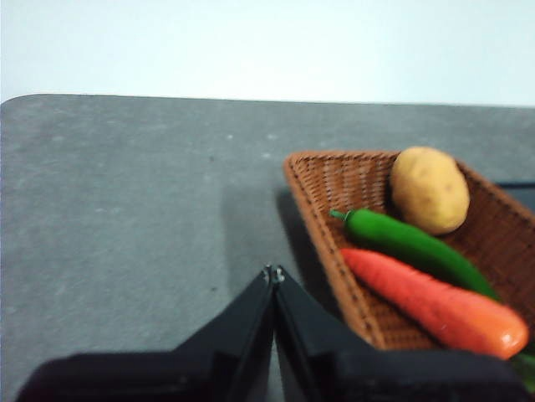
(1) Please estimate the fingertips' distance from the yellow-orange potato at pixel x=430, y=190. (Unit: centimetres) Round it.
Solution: Approx. 26 centimeters
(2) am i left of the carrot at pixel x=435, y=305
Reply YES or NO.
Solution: YES
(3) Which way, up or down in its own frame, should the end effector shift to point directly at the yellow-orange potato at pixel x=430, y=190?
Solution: Down
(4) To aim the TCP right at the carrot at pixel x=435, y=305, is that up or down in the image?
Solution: Down
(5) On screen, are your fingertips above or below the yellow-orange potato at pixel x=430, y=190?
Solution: Below
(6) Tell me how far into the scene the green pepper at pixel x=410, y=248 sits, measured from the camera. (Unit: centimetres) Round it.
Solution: Approx. 31 centimeters
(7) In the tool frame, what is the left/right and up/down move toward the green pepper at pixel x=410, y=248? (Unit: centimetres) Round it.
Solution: Right 11 centimeters, down 7 centimeters
